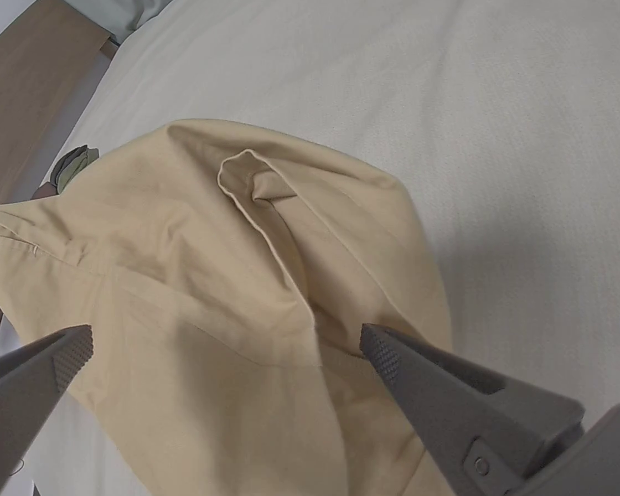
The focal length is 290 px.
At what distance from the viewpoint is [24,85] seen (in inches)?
23.21

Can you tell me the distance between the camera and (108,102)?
58.0cm

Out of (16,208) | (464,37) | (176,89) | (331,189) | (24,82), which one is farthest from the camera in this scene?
(24,82)

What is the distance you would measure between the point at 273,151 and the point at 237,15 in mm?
402

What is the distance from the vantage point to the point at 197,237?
0.139m

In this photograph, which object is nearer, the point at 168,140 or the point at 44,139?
the point at 168,140

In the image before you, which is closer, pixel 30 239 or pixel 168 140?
pixel 168 140

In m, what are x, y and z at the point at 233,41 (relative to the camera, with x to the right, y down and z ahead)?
(-0.093, -0.284, 0.323)

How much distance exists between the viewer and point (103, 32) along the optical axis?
2.798 ft

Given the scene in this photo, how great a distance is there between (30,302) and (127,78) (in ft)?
2.315

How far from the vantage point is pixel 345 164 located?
129mm

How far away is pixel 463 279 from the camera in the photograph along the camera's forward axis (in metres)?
0.129

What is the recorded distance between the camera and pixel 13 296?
0.500 feet

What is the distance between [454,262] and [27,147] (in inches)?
47.29

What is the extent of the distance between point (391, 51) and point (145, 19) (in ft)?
4.287

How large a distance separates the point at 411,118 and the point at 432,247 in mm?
77

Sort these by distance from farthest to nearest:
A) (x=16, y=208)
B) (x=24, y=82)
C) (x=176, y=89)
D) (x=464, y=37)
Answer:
1. (x=24, y=82)
2. (x=176, y=89)
3. (x=16, y=208)
4. (x=464, y=37)

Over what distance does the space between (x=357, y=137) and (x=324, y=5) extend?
0.655 feet

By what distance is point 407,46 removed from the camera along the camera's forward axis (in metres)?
0.177

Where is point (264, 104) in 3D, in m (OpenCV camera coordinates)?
(-0.037, -0.128, 0.236)

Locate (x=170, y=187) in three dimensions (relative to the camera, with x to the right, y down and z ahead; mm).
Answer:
(-73, -31, 137)

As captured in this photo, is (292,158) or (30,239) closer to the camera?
(292,158)

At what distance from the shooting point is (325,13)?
0.240 metres
